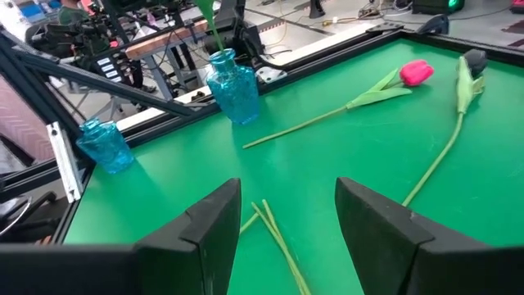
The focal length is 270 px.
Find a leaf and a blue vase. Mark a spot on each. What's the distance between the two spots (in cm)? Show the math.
Leaf: at (373, 97), depth ~ 42.1 cm
Blue vase: at (232, 82), depth ~ 44.8 cm
Gap in the image plane ~ 22.9 cm
Depth gap = 44.8 - 42.1 = 2.7 cm
Total distance = sqrt(gap in the image plane**2 + depth gap**2) = sqrt(22.9**2 + 2.7**2) = 23.1 cm
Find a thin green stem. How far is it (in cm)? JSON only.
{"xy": [422, 180], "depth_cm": 28.5}
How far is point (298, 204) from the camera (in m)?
0.313
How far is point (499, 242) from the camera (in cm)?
22.1
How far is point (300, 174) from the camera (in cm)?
35.0
